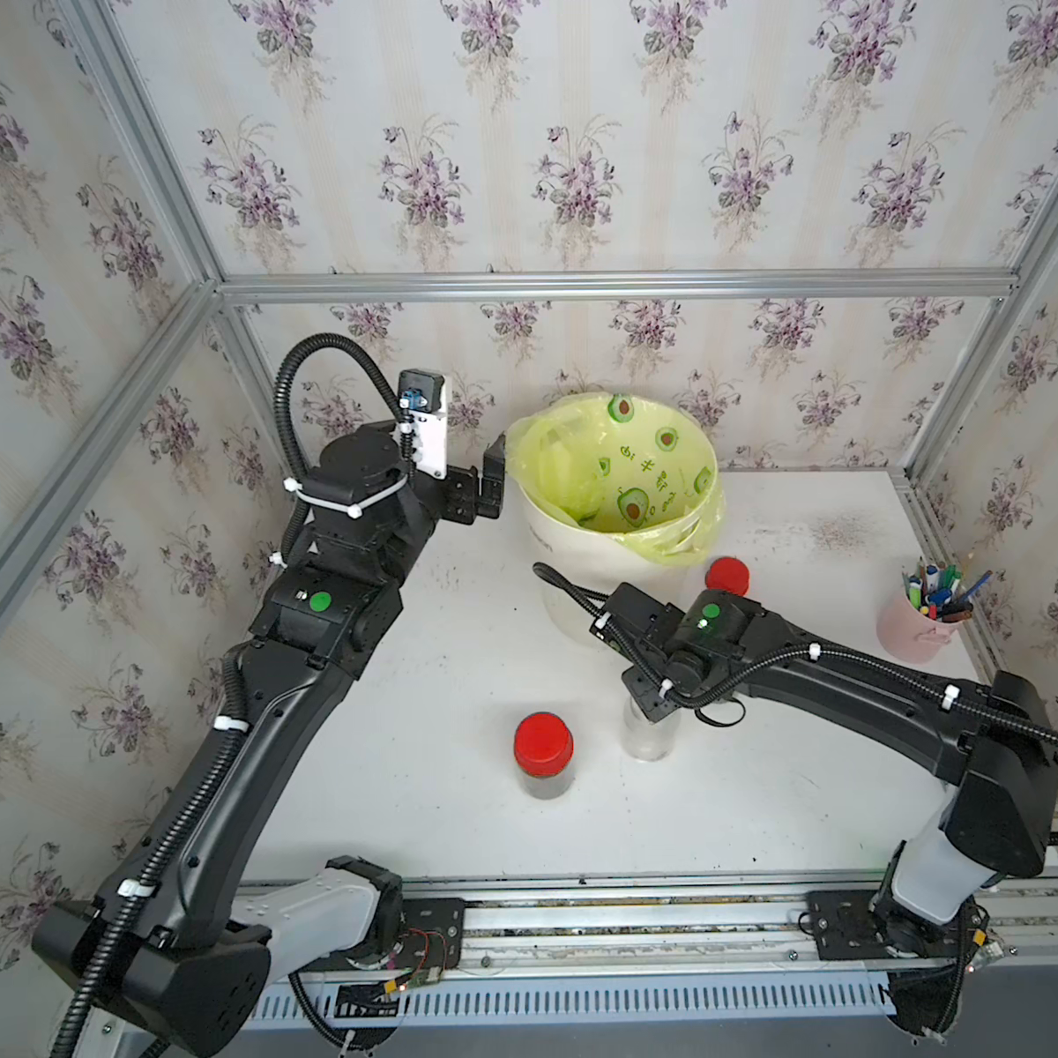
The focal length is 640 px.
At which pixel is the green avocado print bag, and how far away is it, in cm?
(644, 473), 95.7 cm
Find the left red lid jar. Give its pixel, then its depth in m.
(544, 743), 0.772 m
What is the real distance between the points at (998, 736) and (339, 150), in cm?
99.3
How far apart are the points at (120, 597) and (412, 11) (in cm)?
78.0
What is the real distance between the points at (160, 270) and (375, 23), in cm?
42.0
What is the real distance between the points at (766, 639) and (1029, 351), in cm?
78.3
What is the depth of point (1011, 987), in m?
0.717
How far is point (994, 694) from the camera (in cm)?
45.7
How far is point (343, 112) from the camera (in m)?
0.818
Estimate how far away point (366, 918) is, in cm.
62.0
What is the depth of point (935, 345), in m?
1.076
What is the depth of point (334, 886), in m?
0.604
